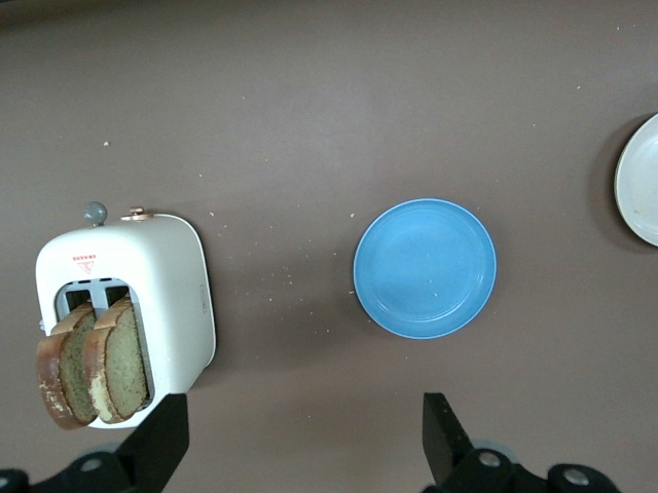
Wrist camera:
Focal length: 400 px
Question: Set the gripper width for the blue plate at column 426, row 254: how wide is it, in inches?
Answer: around 8 in

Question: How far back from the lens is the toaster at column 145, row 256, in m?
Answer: around 0.41 m

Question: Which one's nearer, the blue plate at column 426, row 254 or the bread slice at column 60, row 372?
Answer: the bread slice

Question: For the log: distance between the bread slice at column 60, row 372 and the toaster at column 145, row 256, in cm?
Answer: around 13 cm

